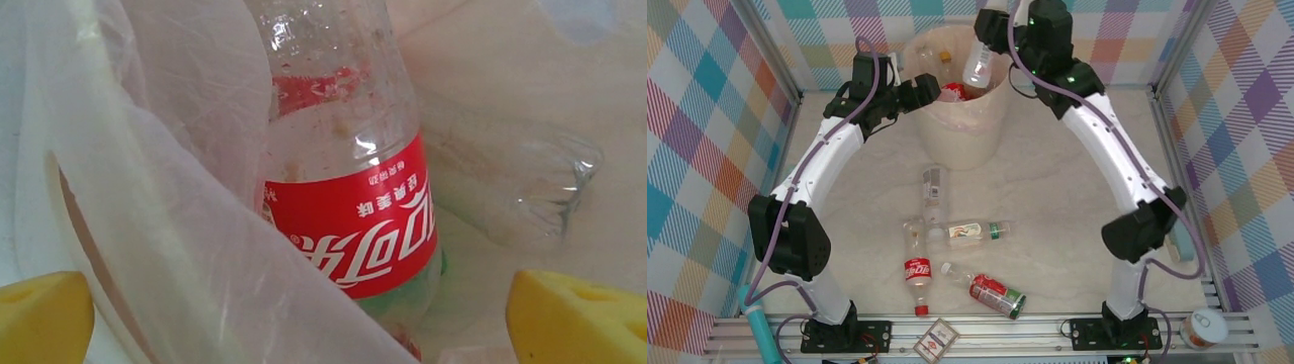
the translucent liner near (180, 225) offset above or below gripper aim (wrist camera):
24 mm up.
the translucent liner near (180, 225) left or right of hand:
Left.
